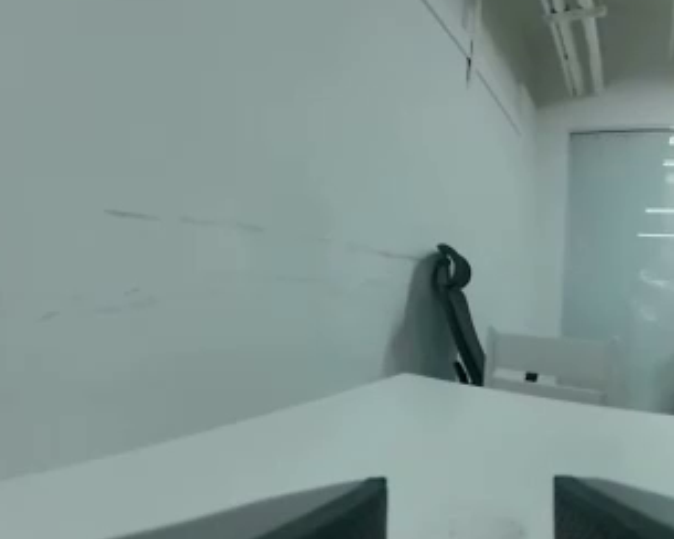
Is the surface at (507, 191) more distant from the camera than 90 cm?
yes
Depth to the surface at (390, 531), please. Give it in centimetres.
22.6 cm
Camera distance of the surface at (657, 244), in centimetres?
170.0 cm
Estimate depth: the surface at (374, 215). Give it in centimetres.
108.1 cm
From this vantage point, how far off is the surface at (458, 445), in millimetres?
363 mm
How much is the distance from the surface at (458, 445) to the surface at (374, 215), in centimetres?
81.9 cm
